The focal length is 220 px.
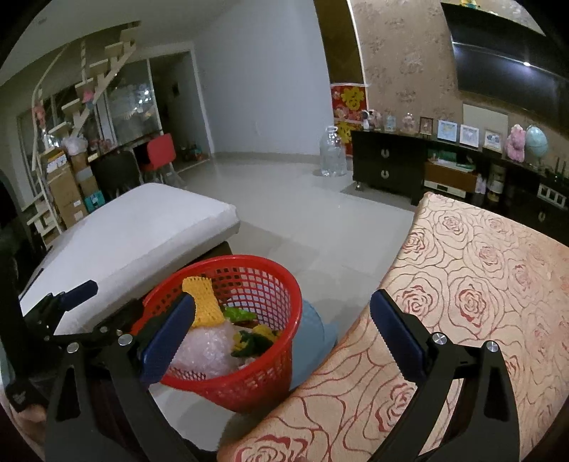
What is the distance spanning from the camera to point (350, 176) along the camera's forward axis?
173.0 centimetres

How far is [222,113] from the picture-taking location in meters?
2.80

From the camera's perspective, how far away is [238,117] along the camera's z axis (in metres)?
2.62

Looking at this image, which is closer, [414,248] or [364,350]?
[364,350]

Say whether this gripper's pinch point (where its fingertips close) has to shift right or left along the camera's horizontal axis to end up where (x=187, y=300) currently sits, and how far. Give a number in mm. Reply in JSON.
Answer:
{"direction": "left", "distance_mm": 49}

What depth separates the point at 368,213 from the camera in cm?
122.8

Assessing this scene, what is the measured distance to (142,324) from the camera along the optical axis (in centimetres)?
21.4

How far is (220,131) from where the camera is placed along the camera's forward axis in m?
3.05

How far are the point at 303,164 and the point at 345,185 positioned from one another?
2.451ft

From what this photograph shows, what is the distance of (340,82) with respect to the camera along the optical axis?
4.866 ft

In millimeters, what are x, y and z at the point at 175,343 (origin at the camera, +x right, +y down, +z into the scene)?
(-49, 49, 82)

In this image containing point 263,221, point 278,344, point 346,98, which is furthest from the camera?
point 346,98

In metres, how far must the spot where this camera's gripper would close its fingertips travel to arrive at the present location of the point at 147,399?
0.10

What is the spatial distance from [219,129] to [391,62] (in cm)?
264.0

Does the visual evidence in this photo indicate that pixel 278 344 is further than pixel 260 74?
No

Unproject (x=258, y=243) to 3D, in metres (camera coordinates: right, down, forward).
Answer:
(-0.129, 0.050, 1.154)

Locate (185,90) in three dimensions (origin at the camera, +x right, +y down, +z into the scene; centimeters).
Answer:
(-173.3, -257.4, 302.0)

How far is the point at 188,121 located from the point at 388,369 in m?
4.38

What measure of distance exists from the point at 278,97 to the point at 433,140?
1.70 meters

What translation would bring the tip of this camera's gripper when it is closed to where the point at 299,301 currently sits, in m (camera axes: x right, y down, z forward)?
(0.016, 0.032, 0.086)

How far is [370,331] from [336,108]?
6.246 ft

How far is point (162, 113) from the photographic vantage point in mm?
3782

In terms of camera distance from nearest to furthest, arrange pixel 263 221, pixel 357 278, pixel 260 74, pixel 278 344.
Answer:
pixel 278 344, pixel 357 278, pixel 263 221, pixel 260 74

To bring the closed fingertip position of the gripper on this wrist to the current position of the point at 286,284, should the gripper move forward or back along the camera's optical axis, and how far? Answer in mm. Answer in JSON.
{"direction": "forward", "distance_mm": 122}

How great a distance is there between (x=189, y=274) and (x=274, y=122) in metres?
2.37

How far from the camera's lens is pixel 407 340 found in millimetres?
70

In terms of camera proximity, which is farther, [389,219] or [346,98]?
[346,98]
